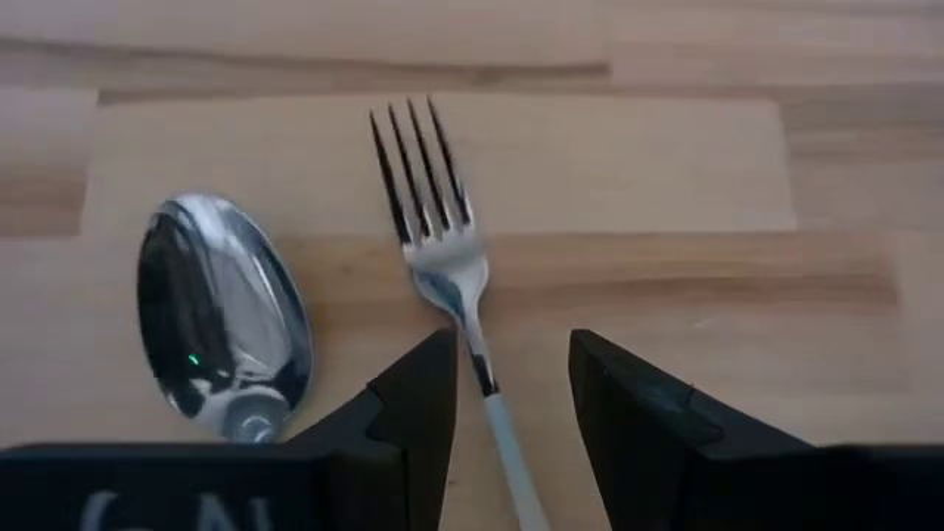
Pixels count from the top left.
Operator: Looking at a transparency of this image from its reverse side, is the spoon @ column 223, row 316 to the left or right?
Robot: right
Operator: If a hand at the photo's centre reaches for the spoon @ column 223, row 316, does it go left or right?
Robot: left
